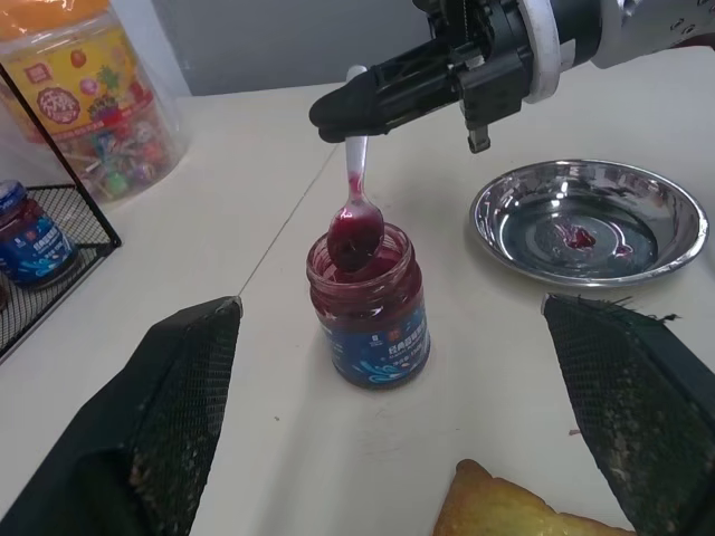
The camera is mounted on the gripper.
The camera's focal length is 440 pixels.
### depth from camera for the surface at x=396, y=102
It's 21.4cm away.

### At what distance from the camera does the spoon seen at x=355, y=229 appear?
Estimated at 21.3cm.

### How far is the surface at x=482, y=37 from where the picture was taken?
That's 19.8cm.

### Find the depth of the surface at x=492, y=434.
Roughly 22.5cm from the viewpoint.

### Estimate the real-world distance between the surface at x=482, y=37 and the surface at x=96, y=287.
Close to 38.2cm.

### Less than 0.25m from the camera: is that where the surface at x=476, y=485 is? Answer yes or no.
yes

